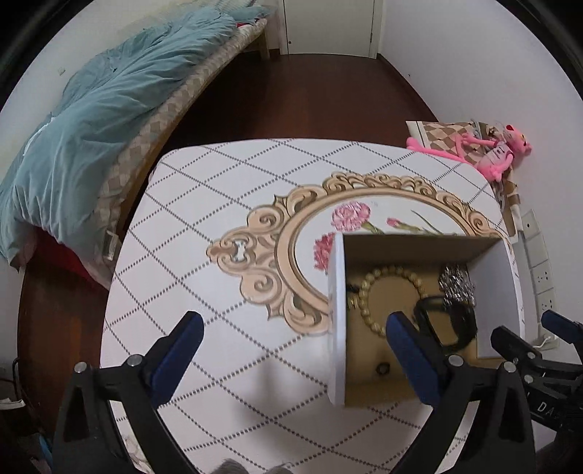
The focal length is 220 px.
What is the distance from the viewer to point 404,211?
0.807ft

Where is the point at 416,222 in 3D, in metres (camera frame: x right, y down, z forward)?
(0.146, -0.030, 0.239)

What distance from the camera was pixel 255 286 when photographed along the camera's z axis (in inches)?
8.58

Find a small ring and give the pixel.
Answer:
[383, 369]

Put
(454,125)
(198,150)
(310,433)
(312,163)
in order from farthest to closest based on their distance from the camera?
(454,125), (198,150), (312,163), (310,433)

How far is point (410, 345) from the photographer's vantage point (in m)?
0.083

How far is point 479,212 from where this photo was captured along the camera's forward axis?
0.242 meters

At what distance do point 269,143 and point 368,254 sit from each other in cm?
22.1

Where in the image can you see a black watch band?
(456, 321)

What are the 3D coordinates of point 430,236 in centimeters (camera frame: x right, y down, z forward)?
(11.1, -0.9, 15.7)

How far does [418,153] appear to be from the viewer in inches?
11.36

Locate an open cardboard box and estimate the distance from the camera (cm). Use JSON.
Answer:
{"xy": [337, 292], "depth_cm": 14.1}

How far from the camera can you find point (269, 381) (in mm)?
179

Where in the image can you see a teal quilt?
(102, 120)

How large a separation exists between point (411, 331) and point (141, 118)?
585 millimetres

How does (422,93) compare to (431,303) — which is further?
(422,93)

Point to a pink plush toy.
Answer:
[499, 150]

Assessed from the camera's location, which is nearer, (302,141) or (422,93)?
(302,141)

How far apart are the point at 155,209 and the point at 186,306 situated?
15.1 centimetres

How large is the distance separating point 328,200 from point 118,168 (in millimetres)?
419

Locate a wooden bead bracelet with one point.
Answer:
[368, 288]

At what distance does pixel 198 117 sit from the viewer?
1.106m

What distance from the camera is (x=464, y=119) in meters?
0.682
